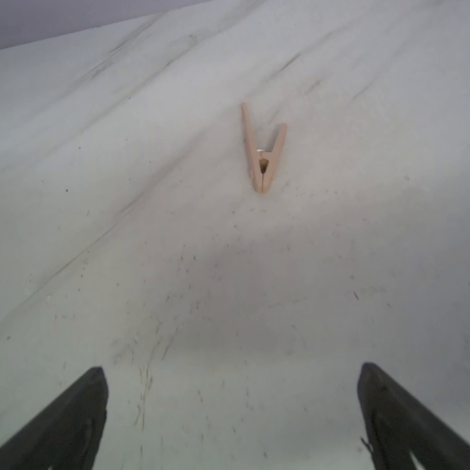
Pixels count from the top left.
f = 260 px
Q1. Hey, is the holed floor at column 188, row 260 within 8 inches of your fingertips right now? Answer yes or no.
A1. no holed floor in this image

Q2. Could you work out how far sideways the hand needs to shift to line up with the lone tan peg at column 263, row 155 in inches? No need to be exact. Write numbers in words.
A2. right by one inch

